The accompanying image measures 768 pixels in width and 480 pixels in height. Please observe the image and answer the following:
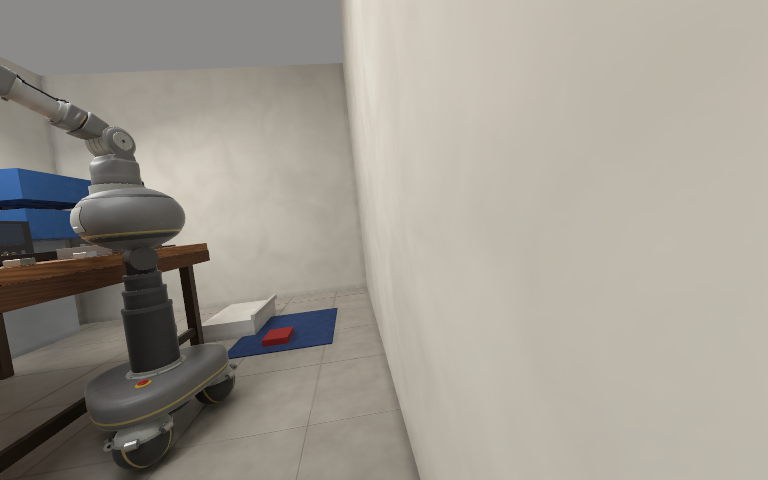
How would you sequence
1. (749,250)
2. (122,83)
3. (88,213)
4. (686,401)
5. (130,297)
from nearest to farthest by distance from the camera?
(749,250) < (686,401) < (88,213) < (130,297) < (122,83)

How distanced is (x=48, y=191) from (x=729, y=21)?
136.57 inches

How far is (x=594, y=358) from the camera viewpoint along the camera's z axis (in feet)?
0.50

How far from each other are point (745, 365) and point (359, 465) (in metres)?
1.07

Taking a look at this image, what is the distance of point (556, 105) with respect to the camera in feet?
0.52

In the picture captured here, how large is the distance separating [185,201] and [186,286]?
162.4 cm

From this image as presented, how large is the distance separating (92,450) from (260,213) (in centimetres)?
241.5

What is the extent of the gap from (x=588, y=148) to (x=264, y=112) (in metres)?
3.63

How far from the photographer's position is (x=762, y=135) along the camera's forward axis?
82 mm

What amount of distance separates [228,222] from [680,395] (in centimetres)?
360.6

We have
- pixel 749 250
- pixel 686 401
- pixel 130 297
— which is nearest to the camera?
pixel 749 250

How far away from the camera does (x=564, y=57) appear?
149 mm

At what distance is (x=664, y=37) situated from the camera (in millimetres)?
103

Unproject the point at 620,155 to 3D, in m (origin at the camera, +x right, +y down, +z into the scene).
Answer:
(0.103, -0.037, 0.125)

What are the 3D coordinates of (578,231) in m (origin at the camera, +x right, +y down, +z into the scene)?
(0.104, -0.005, 0.152)

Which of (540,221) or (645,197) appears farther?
(540,221)

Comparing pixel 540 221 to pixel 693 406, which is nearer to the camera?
pixel 693 406

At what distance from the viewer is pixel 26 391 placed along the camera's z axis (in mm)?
1649

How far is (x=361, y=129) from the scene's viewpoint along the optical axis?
156.6 centimetres

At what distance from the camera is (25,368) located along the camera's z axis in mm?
1997

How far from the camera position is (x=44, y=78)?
291.1 cm

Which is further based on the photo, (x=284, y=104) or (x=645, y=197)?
(x=284, y=104)

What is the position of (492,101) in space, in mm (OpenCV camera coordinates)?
(84, -108, 222)
